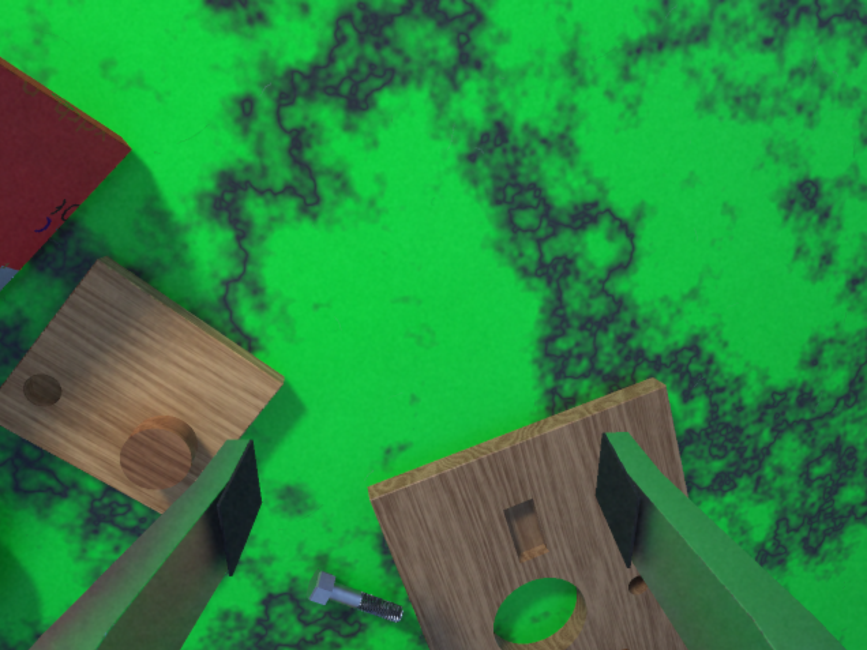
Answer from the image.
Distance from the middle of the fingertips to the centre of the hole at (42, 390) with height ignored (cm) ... 13cm
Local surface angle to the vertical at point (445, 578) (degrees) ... 90 deg
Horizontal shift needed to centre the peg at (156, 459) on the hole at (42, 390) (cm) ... 5cm
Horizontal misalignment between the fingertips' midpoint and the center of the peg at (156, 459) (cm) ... 9cm
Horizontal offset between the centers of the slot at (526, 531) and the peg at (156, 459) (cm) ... 16cm
